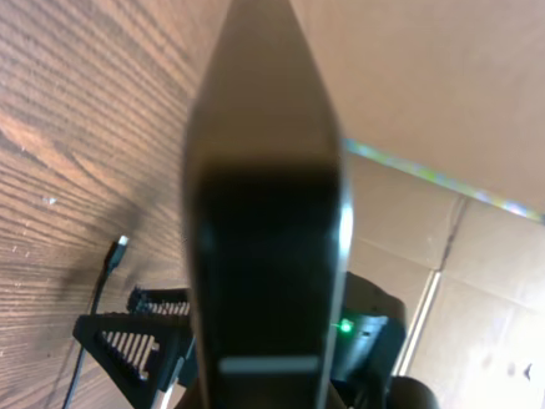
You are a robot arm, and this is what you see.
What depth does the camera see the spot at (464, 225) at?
Around 40.6 in

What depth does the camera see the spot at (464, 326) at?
Around 38.9 in

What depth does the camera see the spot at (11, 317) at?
Around 9.9 in

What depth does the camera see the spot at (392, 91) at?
Around 29.5 in

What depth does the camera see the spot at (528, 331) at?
Around 38.2 in

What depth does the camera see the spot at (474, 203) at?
Around 40.9 in

